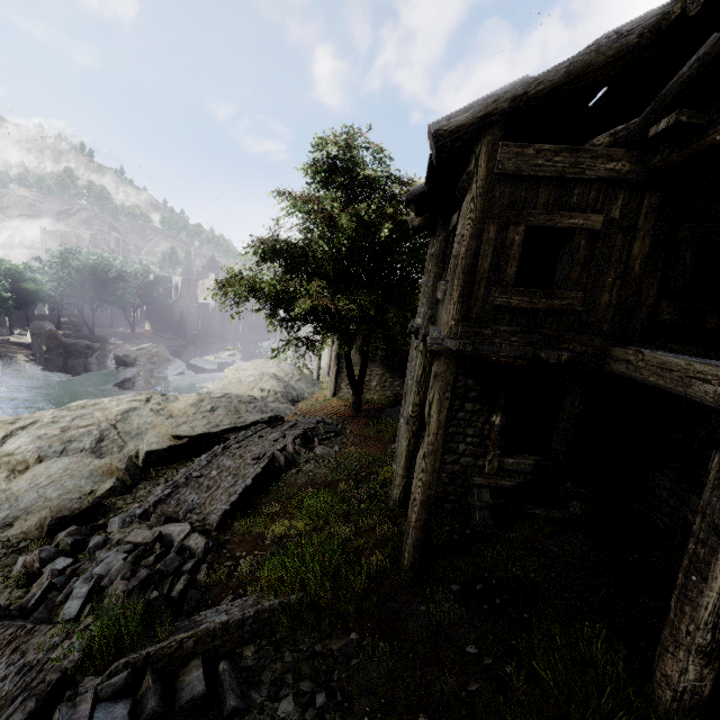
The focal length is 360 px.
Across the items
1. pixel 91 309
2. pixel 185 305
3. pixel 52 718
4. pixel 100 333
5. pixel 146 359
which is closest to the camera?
pixel 52 718

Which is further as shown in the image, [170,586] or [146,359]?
[146,359]

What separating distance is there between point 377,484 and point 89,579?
6633 millimetres

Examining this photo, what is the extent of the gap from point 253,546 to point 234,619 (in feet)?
8.14

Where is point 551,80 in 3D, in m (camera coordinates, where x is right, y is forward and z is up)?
(2.66, 5.00, 3.88)

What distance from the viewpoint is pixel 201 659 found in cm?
481

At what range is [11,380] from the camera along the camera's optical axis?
29.5 metres

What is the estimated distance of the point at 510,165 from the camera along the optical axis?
5281 millimetres

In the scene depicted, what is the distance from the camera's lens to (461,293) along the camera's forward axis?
18.7ft

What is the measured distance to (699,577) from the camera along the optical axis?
11.4ft

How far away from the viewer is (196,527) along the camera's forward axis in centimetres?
847

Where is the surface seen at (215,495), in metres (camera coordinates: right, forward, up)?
(-3.81, 9.50, -3.58)

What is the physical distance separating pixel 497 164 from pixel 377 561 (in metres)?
6.95

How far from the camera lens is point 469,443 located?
27.1ft

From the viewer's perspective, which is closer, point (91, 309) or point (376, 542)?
point (376, 542)

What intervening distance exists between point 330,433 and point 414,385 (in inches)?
334

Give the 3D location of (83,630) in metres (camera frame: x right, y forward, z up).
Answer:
(-3.89, 5.07, -3.81)

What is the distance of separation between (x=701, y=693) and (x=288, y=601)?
15.7 ft

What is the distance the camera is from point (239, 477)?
1045 cm

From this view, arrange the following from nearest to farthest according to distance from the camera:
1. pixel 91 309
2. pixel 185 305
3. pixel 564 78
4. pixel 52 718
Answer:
pixel 52 718
pixel 564 78
pixel 91 309
pixel 185 305

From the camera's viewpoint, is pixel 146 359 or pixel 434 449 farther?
pixel 146 359

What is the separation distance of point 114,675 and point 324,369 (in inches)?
1305

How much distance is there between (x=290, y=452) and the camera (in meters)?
12.8
